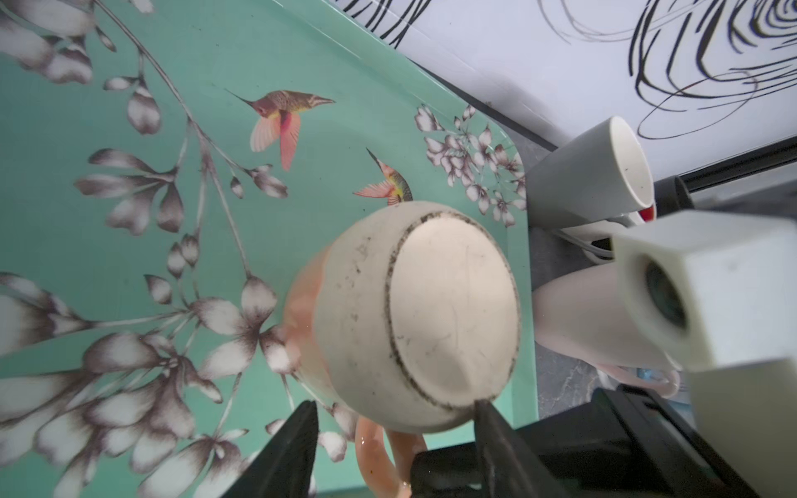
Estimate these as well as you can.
Camera view: the mug at column 431, row 310 left or right of the gripper? Right.
To have my jaws aim straight at the mug at column 431, row 310, which way in my camera view: up or down? Up.
The mug at column 431, row 310: still ahead of the fingertips after they advance 40 mm in the direction they face? Nope.
